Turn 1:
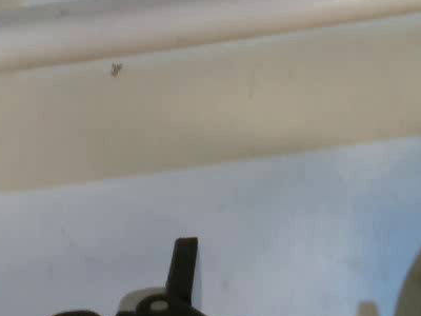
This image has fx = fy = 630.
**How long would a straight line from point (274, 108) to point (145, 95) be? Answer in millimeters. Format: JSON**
{"value_mm": 63}

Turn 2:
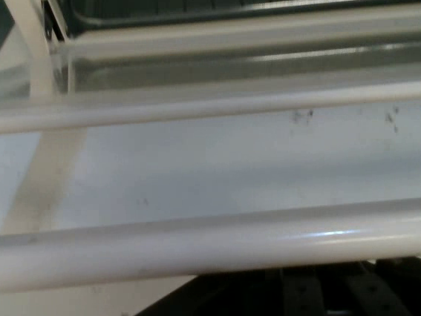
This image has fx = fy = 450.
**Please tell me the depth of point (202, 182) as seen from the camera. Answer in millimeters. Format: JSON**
{"value_mm": 339}

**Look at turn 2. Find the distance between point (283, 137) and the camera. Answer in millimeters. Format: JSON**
{"value_mm": 363}

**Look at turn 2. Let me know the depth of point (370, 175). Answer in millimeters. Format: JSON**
{"value_mm": 336}

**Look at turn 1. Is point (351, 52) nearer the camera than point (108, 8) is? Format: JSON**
{"value": false}

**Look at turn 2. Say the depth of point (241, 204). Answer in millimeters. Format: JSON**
{"value_mm": 326}

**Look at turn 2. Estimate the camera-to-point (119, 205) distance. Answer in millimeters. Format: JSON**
{"value_mm": 331}

